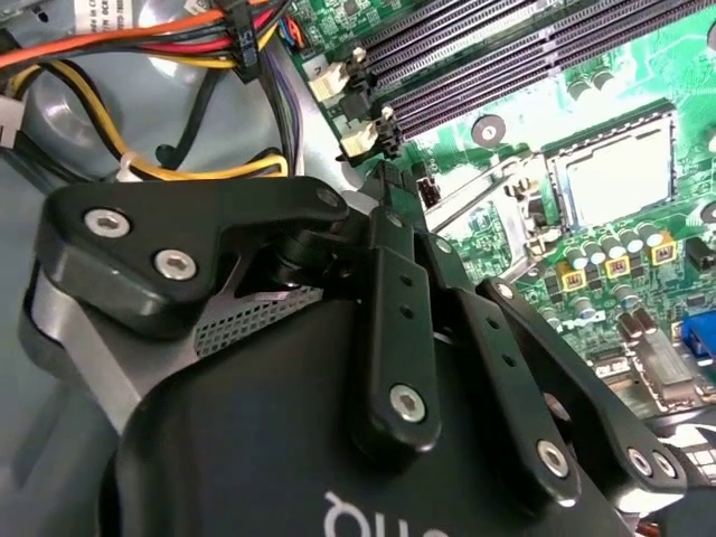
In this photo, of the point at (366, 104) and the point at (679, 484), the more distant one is the point at (366, 104).
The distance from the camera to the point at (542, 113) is 15.2 cm.
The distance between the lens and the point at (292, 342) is 7.8 cm.
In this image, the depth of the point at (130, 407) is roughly 6.5 cm.
